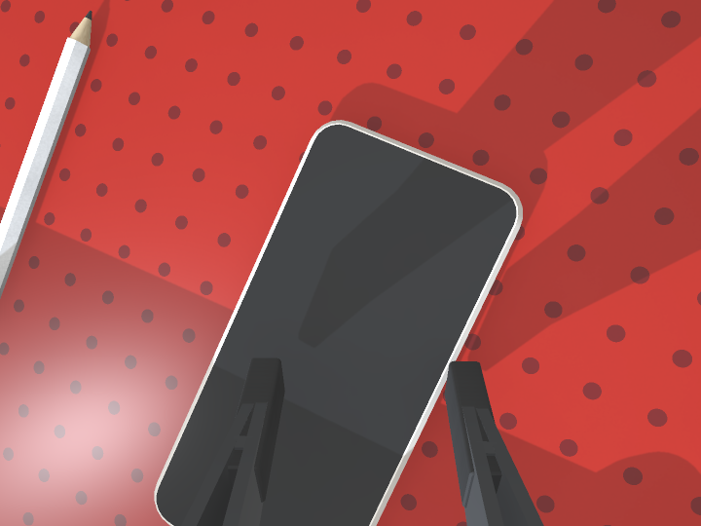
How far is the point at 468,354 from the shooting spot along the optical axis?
0.152m

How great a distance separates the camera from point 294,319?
0.157 m

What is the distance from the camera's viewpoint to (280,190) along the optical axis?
16.8cm

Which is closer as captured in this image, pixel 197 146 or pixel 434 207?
pixel 434 207

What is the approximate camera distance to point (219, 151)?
17.4cm

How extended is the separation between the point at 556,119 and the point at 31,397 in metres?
0.216

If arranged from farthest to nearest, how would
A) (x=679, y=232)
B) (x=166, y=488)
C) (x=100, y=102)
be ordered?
1. (x=100, y=102)
2. (x=166, y=488)
3. (x=679, y=232)

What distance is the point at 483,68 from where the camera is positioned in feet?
0.506

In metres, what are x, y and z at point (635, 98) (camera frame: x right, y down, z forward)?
(0.085, -0.049, 0.144)

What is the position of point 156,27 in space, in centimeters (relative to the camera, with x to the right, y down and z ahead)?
(-7.4, -8.9, 18.3)

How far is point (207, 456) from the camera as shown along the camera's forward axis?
16.2 cm

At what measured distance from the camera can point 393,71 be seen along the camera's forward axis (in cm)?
16.1

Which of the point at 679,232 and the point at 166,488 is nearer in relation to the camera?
the point at 679,232

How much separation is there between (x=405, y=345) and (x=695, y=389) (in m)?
0.083

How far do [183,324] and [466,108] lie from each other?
123 millimetres

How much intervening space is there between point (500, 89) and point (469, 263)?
5.7cm

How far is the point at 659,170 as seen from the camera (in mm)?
142
